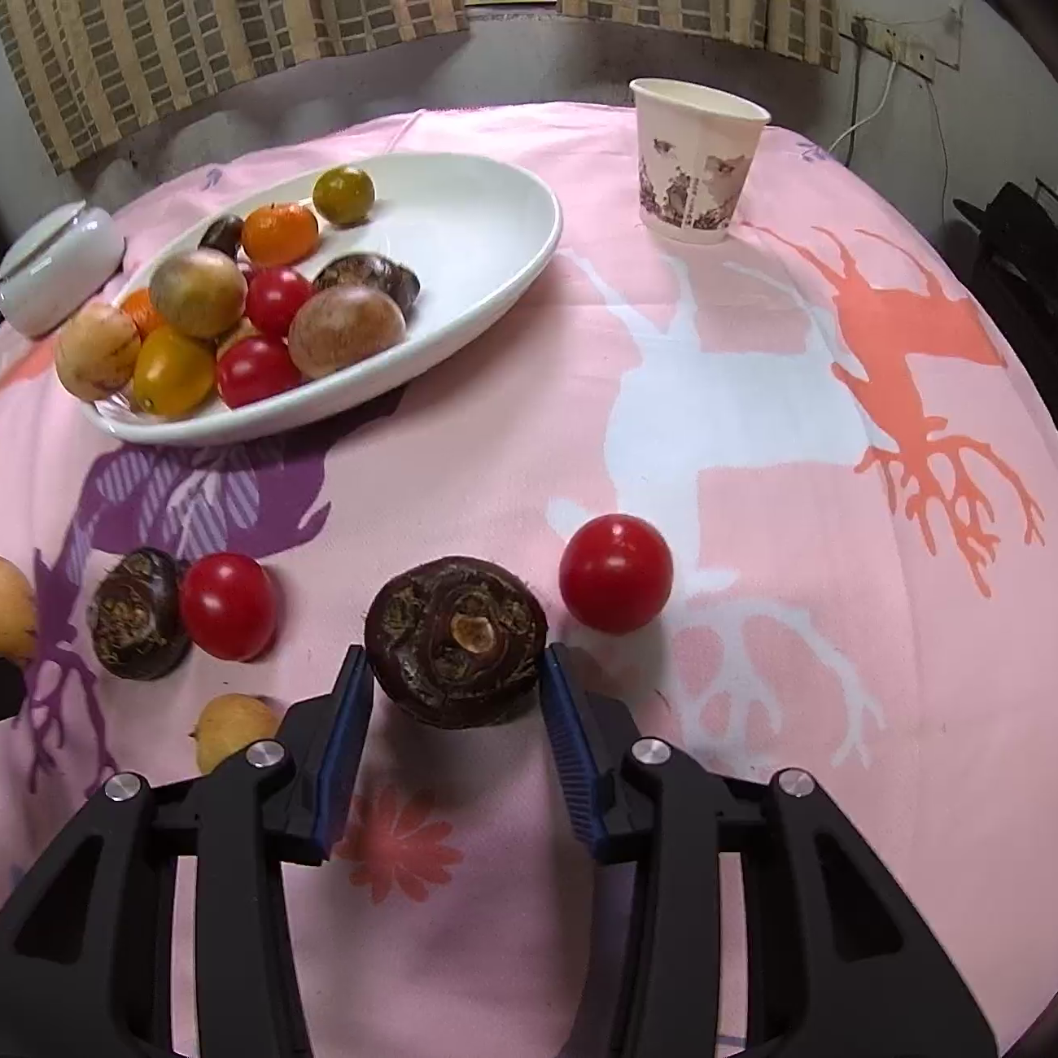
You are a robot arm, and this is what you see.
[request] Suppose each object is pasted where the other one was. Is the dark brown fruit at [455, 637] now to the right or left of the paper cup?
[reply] Right
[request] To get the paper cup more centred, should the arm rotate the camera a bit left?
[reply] No
